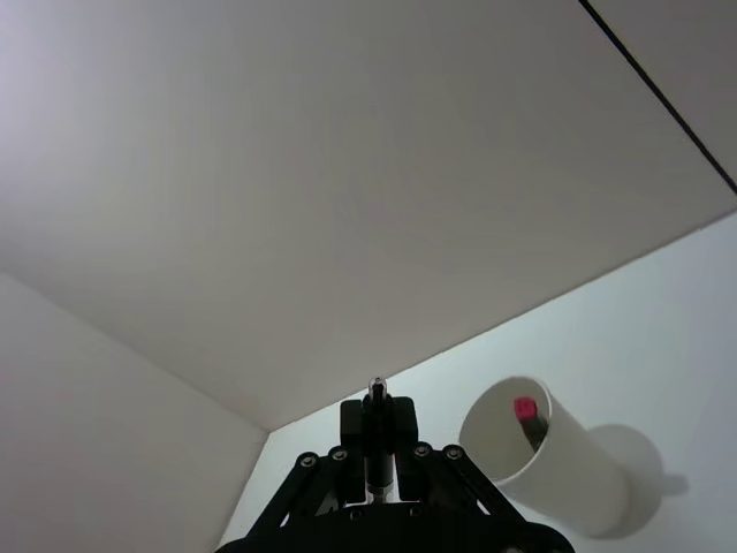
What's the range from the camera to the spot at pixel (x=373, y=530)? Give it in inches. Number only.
4.4
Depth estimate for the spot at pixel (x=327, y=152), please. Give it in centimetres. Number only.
50.3
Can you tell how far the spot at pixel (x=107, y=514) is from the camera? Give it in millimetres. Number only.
775
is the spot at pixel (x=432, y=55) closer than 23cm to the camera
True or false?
False
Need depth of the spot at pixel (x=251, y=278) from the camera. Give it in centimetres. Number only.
67.3
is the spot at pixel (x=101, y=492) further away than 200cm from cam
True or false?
False
